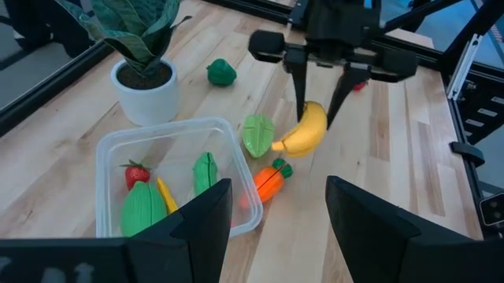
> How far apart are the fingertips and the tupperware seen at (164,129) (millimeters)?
The fingertips are 267 mm from the tupperware seen at (164,129).
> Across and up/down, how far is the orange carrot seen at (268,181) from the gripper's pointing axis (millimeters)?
The sideways and vertical offset from the gripper's axis to the orange carrot seen at (268,181) is 7 mm to the right and 110 mm down.
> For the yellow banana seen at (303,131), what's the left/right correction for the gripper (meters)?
Just about 0.043 m to the right.
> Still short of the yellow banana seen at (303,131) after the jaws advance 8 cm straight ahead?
yes
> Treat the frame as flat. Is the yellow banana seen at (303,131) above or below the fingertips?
The yellow banana seen at (303,131) appears above the fingertips in the frame.
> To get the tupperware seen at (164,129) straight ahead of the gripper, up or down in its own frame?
To aim directly at the tupperware seen at (164,129), the end effector must shift, in its own frame, down.
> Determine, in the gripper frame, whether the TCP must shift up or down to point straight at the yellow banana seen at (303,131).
To aim directly at the yellow banana seen at (303,131), the end effector must shift, in its own frame, down.
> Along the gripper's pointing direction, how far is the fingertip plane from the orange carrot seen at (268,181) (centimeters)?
Close to 21.3 cm.
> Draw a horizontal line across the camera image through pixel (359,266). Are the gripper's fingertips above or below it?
In the camera image, the gripper's fingertips are above pixel (359,266).
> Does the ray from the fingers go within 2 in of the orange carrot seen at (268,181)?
no
